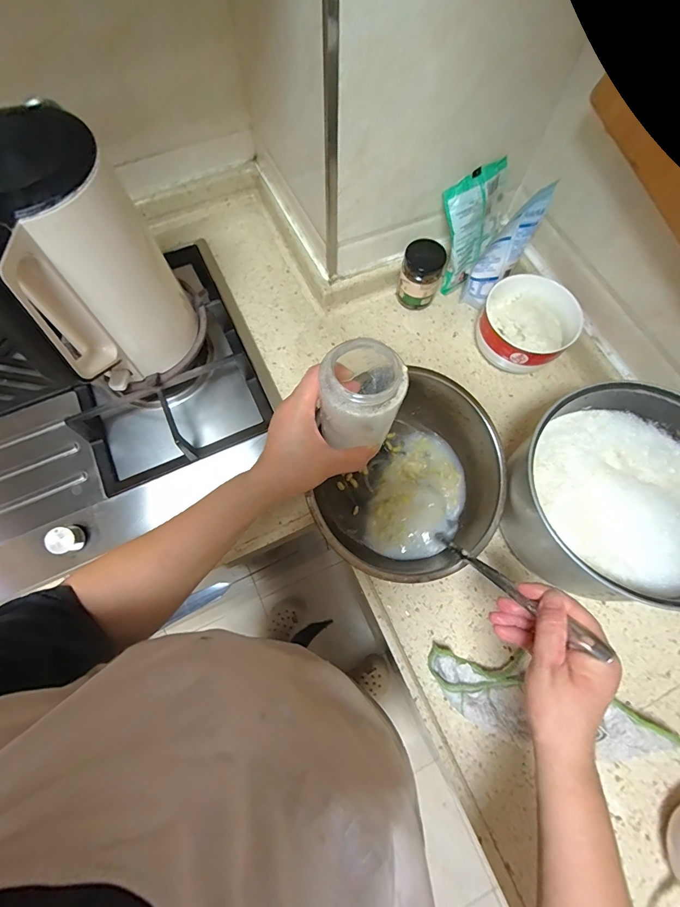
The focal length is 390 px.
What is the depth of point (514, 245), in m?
0.545
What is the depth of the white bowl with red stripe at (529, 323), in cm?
56.8
